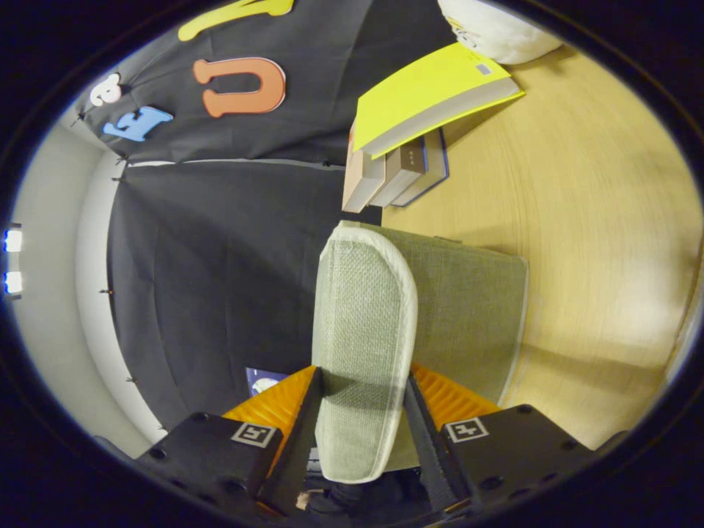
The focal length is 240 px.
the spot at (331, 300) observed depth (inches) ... 4.8
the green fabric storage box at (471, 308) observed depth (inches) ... 5.7
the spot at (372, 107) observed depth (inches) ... 11.7
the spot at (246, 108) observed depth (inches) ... 19.5
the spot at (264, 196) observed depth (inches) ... 33.5
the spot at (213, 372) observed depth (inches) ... 36.5
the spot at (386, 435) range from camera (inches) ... 4.2
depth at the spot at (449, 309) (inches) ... 5.5
